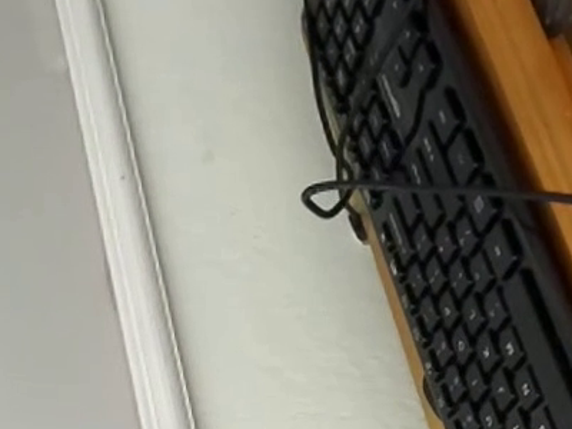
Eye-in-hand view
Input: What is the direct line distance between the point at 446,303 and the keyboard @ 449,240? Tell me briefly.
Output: Close to 3.0 cm.
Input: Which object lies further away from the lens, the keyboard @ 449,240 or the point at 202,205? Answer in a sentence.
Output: The farther one is the point at 202,205.
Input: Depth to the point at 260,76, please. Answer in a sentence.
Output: The depth is 73.8 cm.
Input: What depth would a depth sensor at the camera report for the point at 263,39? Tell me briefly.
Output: About 75.5 cm from the camera.
